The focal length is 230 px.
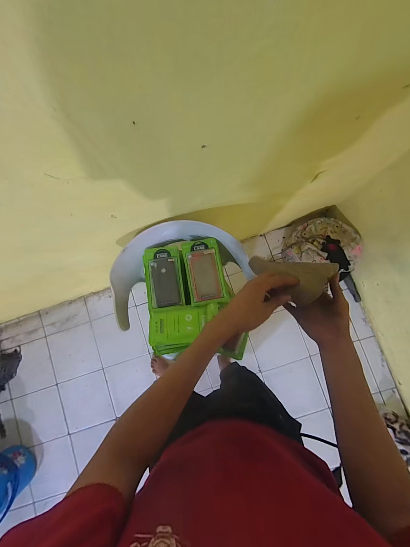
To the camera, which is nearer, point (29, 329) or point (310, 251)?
point (310, 251)

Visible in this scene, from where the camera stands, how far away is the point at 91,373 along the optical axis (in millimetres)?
1349

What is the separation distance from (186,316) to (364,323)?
45.76 inches

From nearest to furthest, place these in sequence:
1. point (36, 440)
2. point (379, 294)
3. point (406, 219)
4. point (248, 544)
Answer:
point (248, 544) → point (406, 219) → point (379, 294) → point (36, 440)

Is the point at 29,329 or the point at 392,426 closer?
the point at 392,426

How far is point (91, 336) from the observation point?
4.532 feet

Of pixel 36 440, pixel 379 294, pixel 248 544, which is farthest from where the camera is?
pixel 36 440

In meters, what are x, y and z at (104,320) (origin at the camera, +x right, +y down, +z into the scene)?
(-0.614, 0.286, 1.397)

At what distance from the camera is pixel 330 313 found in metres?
0.429

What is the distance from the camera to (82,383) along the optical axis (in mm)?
1339

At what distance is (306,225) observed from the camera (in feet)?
4.007

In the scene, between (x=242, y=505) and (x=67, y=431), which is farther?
(x=67, y=431)

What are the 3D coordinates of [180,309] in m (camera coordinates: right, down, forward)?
(-0.074, 0.109, 0.698)

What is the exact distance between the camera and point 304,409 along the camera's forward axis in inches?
45.75

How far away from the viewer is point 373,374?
130.9 centimetres

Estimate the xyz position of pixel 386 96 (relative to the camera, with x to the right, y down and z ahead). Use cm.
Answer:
(37.0, -36.0, 46.7)

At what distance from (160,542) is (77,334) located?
4.558 ft

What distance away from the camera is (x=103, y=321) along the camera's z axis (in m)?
1.395

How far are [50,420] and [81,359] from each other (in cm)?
36.9

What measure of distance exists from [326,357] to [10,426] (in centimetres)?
173.1

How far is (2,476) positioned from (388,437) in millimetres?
1601

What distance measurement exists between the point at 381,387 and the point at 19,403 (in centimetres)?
207.5

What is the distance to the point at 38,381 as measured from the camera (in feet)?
4.405
